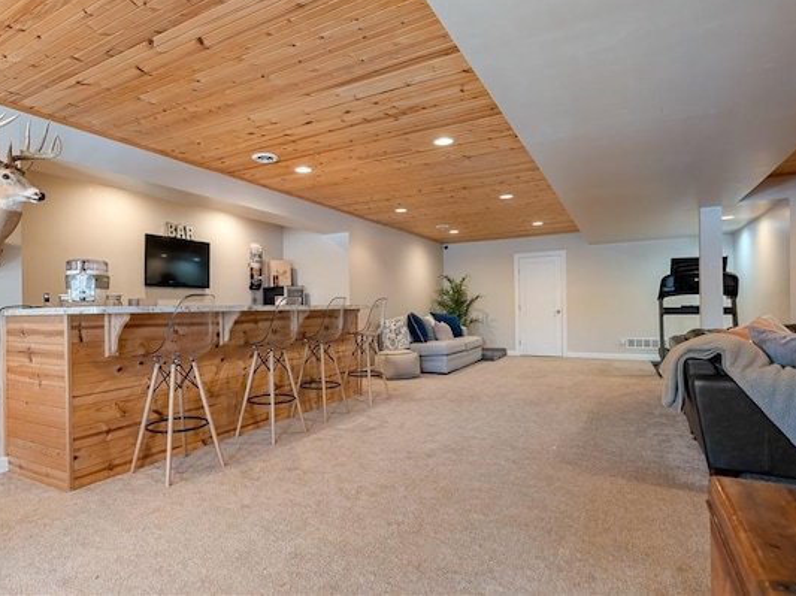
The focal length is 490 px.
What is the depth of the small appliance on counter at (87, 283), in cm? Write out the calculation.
Edges: (64, 280), (109, 280)
Real size: about 29.1 cm
Apparent size = 109 - 64 = 45 px
Depth = focal length * real size / apparent size = 490 * 29.1 / 45 = 316.9 cm
